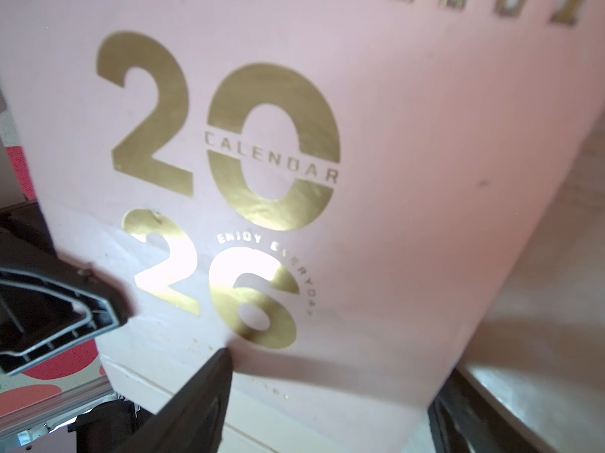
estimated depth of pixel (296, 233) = 0.069 m
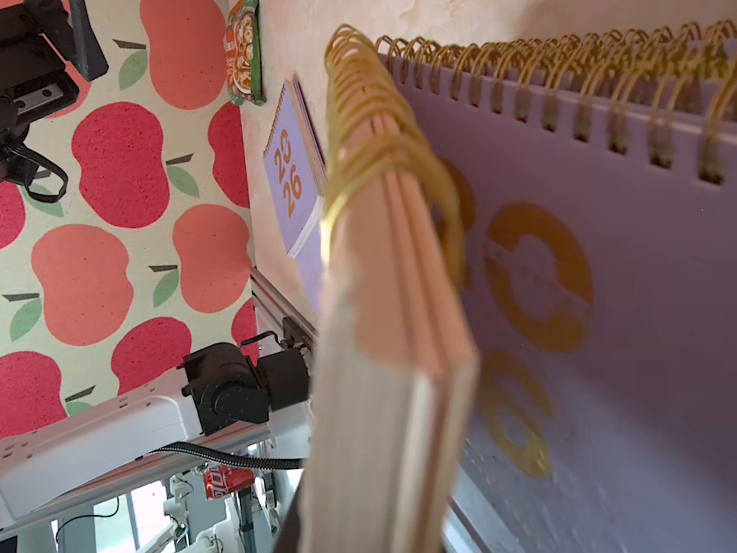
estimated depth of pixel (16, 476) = 0.417 m
